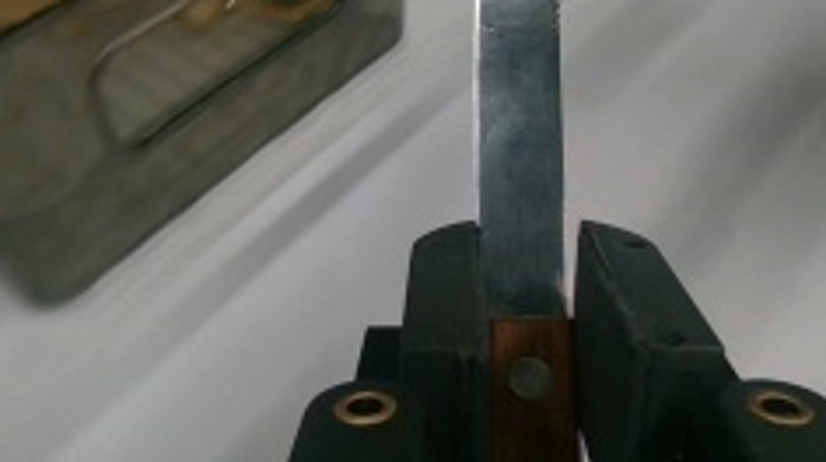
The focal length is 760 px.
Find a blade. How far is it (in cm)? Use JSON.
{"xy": [516, 47], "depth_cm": 10.8}
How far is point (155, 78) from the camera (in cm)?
24.7
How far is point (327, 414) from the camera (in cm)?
6.8
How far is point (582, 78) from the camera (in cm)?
26.2
